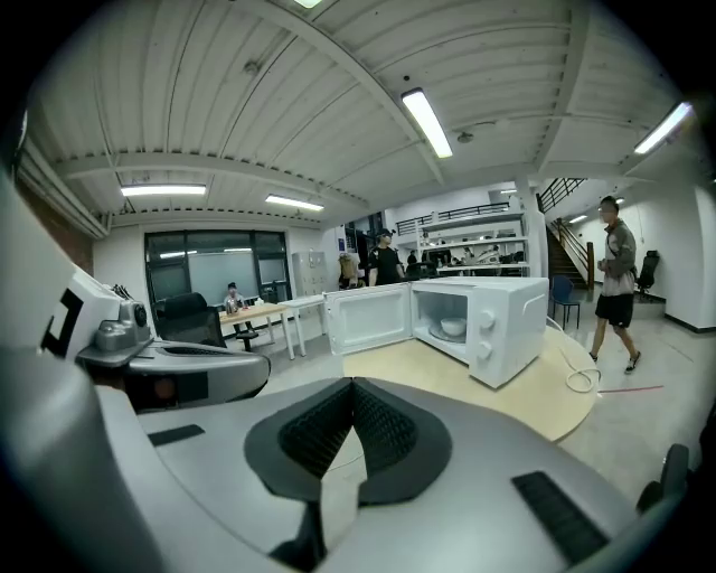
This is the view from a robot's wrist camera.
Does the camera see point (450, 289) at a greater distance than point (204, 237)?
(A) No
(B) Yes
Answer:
(A) No
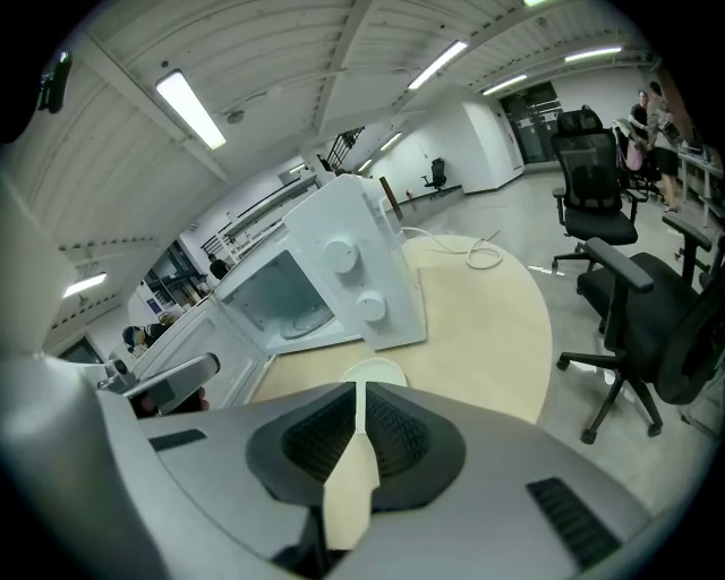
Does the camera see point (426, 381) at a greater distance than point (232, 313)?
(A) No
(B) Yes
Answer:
(A) No
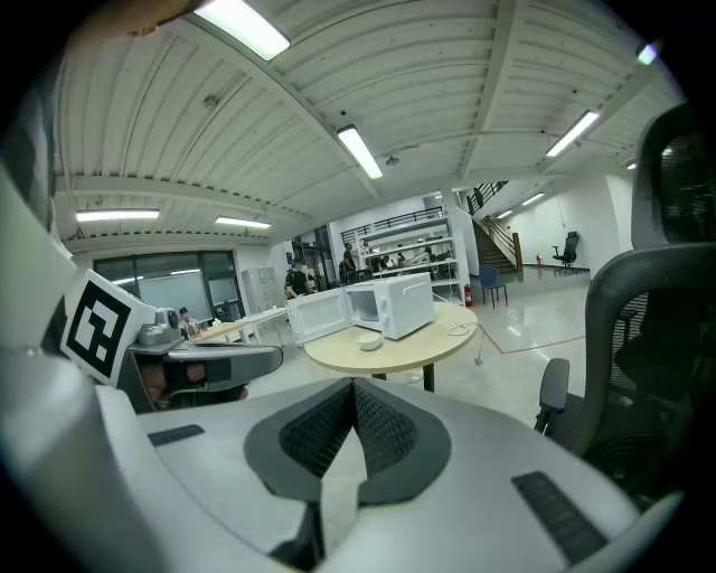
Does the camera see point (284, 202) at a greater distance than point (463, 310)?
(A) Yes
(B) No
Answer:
(A) Yes
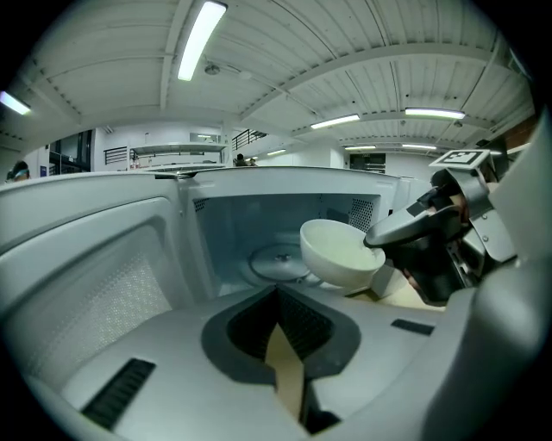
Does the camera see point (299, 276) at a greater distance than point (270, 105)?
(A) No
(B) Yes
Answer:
(A) No
